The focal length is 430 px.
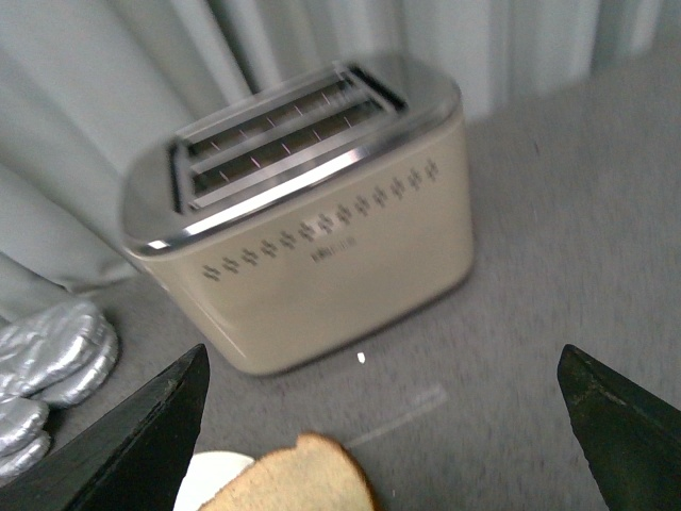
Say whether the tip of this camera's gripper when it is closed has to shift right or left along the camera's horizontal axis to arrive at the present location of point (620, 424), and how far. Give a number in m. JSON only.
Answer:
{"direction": "right", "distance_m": 0.046}

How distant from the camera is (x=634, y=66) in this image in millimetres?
567

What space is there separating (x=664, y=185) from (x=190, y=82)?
1.621 ft

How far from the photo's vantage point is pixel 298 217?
26.3cm

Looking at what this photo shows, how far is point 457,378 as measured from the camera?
33.6 cm

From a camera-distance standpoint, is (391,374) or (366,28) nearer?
(391,374)

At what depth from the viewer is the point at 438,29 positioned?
510 mm

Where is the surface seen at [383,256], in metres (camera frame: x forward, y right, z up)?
(0.313, 0.031, 0.003)

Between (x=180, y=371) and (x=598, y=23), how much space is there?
67.2 centimetres

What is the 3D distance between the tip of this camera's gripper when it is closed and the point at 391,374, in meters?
0.265

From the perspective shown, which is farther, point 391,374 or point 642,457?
point 391,374

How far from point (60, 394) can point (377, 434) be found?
31.1cm

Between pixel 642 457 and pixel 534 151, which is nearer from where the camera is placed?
pixel 642 457

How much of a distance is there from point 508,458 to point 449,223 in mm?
170

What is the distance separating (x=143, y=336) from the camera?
1.509 feet

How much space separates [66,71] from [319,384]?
356 millimetres

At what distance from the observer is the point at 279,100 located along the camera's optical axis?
1.169 ft

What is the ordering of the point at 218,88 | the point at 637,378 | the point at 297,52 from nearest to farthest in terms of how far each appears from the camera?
the point at 637,378
the point at 218,88
the point at 297,52

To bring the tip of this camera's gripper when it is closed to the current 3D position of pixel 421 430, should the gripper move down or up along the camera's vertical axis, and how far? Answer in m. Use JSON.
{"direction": "down", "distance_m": 0.105}

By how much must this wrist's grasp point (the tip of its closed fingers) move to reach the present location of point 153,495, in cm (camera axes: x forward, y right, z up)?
(-2.5, -4.2, -2.0)

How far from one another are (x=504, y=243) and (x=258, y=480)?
305mm

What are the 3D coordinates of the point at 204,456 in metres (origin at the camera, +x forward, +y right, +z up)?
(0.336, -0.109, -0.156)

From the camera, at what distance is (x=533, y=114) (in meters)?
0.554

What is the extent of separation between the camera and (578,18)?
519mm

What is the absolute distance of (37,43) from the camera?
1.160ft

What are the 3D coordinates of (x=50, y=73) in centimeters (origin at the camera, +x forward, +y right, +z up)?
(37.0, -25.6, 16.4)

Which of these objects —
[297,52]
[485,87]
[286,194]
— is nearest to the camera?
[286,194]
